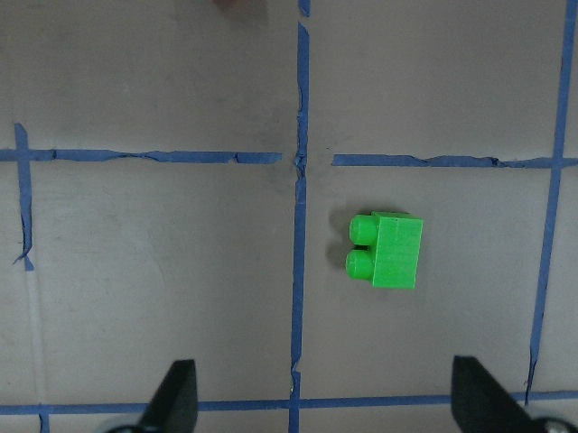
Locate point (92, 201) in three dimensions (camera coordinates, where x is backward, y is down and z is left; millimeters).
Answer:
(-366, -13, 173)

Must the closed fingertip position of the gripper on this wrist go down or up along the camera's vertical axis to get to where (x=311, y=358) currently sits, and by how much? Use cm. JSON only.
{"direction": "down", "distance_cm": 8.0}

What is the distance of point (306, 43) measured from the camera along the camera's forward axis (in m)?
0.355

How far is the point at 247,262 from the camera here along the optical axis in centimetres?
38.5

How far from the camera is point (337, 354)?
1.334ft

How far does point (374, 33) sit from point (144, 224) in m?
0.259

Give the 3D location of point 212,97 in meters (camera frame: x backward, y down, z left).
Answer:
(-0.358, -0.101, 0.067)

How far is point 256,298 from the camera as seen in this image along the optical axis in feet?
1.284

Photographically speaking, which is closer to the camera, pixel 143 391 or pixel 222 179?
pixel 222 179

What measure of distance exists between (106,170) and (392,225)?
250mm

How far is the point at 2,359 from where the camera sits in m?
0.386

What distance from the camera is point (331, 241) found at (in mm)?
386

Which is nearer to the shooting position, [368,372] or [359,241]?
[359,241]

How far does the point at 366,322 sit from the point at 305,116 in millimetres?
201

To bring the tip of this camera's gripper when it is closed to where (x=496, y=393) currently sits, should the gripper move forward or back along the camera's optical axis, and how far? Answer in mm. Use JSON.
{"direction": "back", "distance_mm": 42}

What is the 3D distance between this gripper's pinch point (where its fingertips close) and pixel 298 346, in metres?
0.252

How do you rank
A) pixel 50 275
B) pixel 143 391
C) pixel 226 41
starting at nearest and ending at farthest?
pixel 226 41
pixel 50 275
pixel 143 391

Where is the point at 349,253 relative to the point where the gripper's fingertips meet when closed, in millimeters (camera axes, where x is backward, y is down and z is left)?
(-214, -25, -41)

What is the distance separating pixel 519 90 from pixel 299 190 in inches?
8.48

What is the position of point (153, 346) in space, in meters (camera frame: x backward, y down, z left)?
(-0.393, 0.122, 0.129)

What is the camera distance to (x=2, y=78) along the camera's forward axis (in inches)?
13.56

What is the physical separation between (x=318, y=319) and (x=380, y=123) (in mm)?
191

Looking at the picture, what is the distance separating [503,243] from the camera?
15.62 inches

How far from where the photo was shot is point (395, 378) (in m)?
0.415

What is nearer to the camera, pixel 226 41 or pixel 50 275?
pixel 226 41

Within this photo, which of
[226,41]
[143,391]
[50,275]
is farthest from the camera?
[143,391]

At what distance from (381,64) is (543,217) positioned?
0.210m
